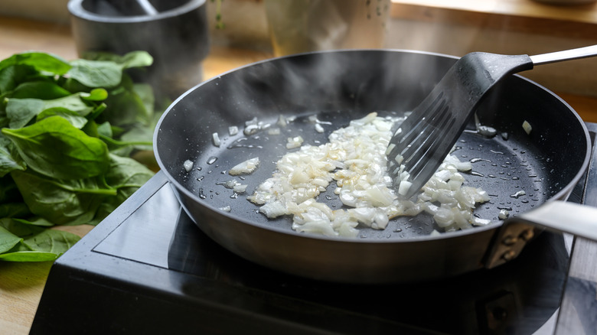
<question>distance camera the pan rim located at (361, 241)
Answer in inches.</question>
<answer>16.0 inches</answer>
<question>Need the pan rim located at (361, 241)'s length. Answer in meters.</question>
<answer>0.239 meters</answer>
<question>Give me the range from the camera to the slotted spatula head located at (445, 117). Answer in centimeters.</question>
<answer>51.8 centimeters</answer>
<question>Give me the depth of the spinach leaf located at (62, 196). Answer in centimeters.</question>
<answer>57.8 centimeters</answer>
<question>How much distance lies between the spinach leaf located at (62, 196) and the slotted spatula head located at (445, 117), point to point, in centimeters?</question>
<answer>28.3 centimeters</answer>
